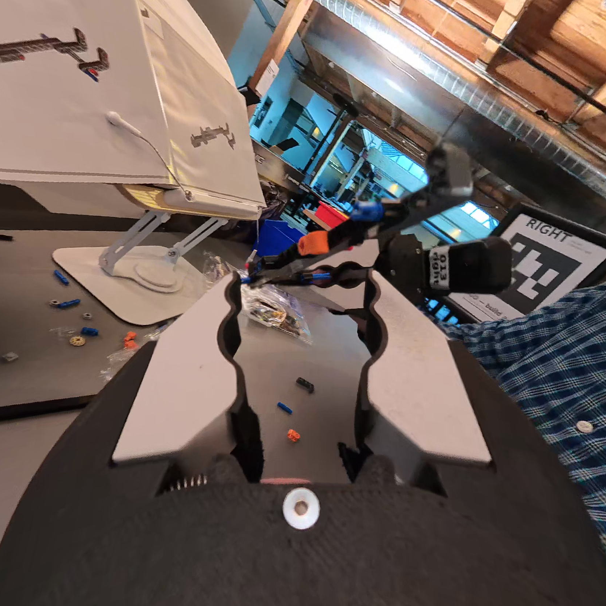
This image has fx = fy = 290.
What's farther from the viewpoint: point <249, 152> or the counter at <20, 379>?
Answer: point <249, 152>
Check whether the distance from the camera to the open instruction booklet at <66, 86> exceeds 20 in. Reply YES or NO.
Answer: NO
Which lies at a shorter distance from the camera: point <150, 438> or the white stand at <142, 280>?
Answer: point <150, 438>
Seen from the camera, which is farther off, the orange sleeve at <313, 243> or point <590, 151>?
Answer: point <590, 151>
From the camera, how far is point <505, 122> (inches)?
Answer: 132.1 in
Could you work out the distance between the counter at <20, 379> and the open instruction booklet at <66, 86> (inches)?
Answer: 9.7 in
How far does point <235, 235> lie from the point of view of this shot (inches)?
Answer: 33.4 in
